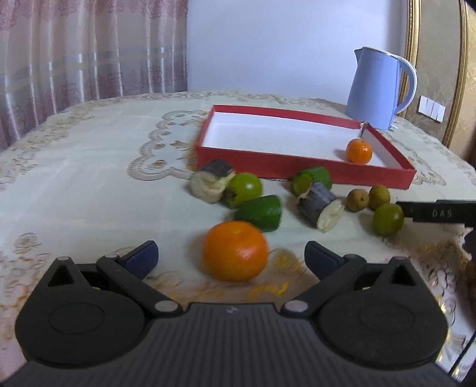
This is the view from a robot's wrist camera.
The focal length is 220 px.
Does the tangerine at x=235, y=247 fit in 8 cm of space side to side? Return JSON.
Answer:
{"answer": true}
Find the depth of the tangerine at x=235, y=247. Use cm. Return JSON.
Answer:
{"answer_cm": 12.7}
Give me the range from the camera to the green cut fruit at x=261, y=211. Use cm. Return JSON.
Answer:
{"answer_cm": 17.1}
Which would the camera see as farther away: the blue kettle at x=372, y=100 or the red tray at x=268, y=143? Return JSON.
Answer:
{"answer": "blue kettle"}
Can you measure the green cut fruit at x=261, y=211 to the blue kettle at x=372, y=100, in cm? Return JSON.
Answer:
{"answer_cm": 52.9}
